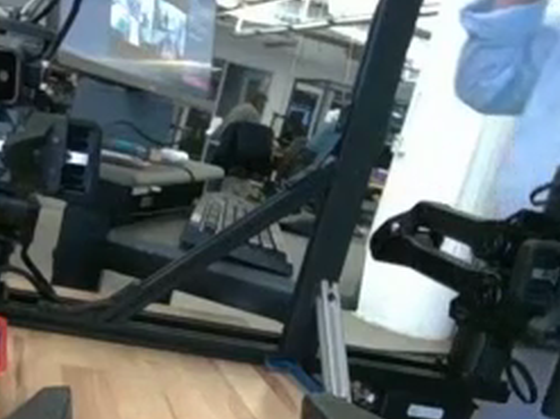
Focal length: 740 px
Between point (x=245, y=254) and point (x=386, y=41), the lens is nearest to point (x=386, y=41).
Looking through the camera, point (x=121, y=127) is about one hundred forty centimetres away.
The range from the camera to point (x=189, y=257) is ninety-one centimetres.
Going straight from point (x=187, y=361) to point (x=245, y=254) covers twenty-seven centimetres.
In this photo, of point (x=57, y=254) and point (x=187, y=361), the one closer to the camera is point (x=187, y=361).
